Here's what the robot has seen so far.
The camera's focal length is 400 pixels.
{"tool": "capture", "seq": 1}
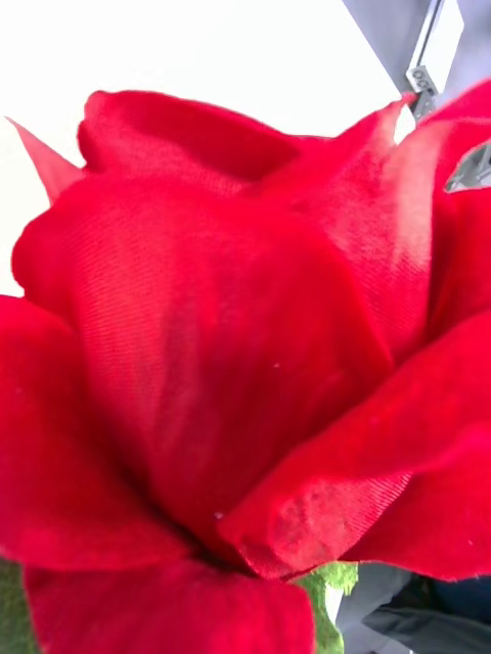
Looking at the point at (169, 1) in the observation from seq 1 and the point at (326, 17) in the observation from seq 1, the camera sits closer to the point at (169, 1) in the observation from seq 1.
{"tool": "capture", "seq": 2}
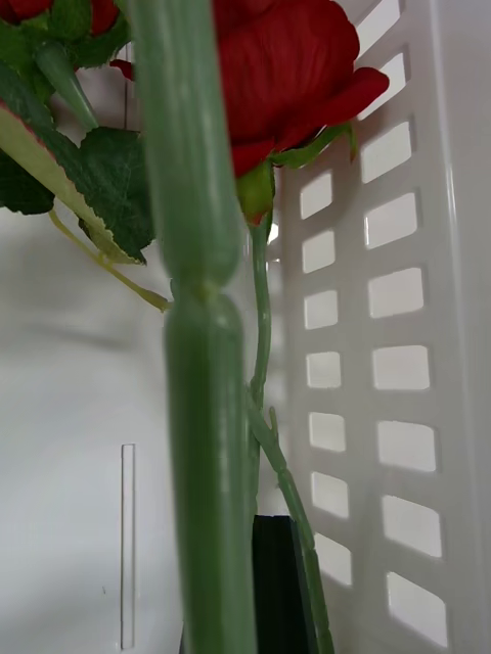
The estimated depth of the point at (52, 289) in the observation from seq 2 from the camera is 0.147 m.
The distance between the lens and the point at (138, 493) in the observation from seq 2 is 0.149 m.
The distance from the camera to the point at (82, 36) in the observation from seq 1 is 0.183 m.
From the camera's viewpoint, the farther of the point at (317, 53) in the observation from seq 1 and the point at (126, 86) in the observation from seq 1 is the point at (317, 53) in the observation from seq 1.
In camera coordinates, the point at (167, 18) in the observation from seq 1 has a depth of 0.209 m.
